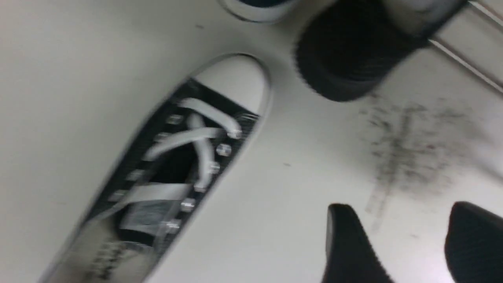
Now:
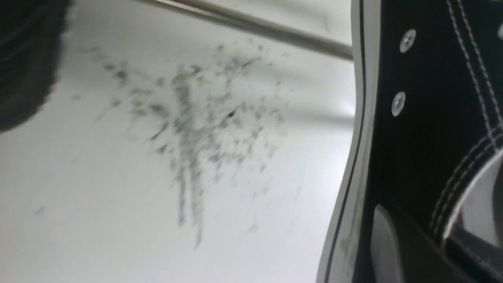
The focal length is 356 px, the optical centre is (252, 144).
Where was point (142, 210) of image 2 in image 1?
[346, 189]
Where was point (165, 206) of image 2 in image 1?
[362, 193]
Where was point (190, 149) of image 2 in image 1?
[394, 160]
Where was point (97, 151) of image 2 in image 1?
[332, 133]
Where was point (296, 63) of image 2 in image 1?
[489, 129]
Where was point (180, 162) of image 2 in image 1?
[384, 167]
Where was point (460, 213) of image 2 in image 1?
moved
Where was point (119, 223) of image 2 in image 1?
[327, 190]
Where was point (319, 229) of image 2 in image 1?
hidden
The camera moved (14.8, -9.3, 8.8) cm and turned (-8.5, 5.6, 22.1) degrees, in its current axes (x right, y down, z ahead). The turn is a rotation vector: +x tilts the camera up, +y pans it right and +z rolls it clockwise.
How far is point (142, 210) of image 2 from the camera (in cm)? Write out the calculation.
In image 1: (346, 189)
Lens distortion: small
Corrected for the turn = (346, 189) rotated by (8.5, -5.6, -22.1) degrees = (310, 106)
Disparity in x = 310 - 142 = 168 px
Pixels from centre = 310 - 252 = 58 px
Depth = (focal length * move right - pixels from centre * move ahead) / disparity = (356 * 14.8 - 58 * 8.8) / 168 = (5268.8 - 510.4) / 168 = 4758.4 / 168 = 28.3 cm
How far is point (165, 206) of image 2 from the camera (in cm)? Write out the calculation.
In image 1: (362, 193)
Lens distortion: small
Corrected for the turn = (362, 193) rotated by (8.5, -5.6, -22.1) degrees = (326, 103)
Disparity in x = 326 - 165 = 161 px
Pixels from centre = 326 - 252 = 74 px
Depth = (focal length * move right - pixels from centre * move ahead) / disparity = (356 * 14.8 - 74 * 8.8) / 161 = (5268.8 - 651.2) / 161 = 4617.6 / 161 = 28.7 cm
